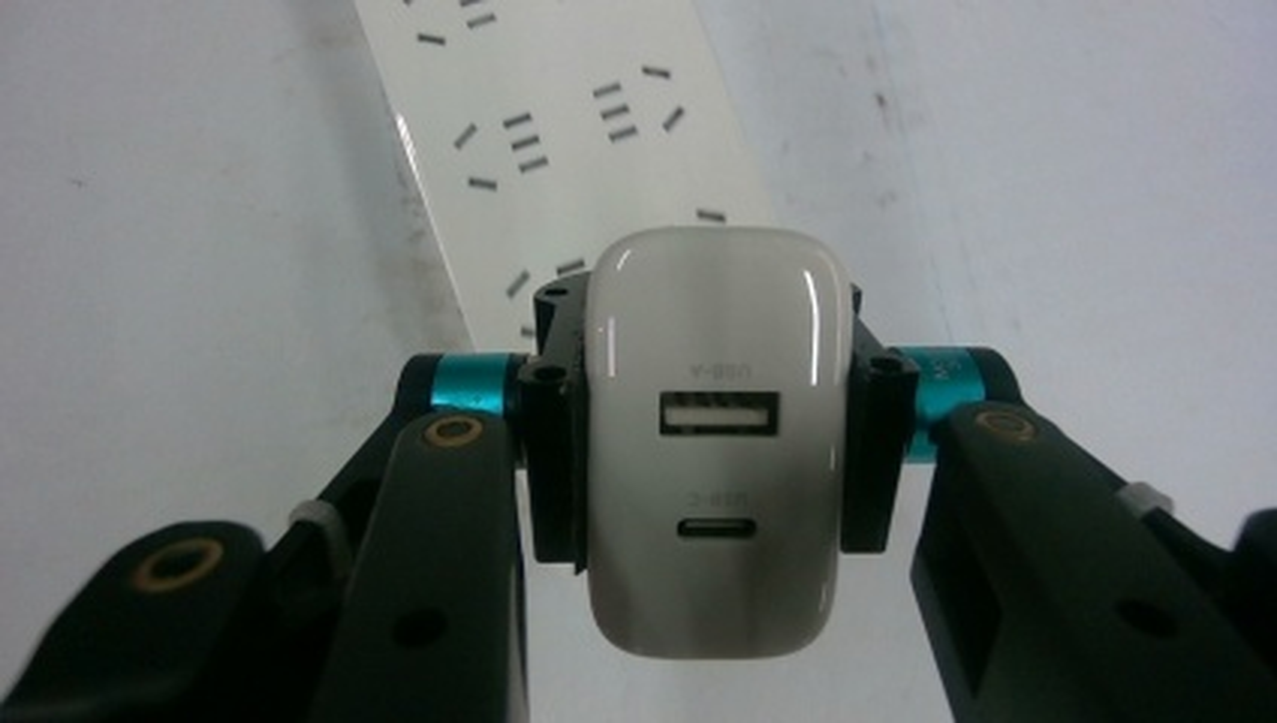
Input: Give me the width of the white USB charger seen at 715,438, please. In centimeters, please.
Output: 3.5 centimeters.
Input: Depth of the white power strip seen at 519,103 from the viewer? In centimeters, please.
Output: 17.4 centimeters.
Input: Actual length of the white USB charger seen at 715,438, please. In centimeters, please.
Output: 6.2 centimeters.
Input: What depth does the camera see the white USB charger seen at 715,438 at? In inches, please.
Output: 3.6 inches.
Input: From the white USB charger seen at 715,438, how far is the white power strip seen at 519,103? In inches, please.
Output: 4.8 inches.
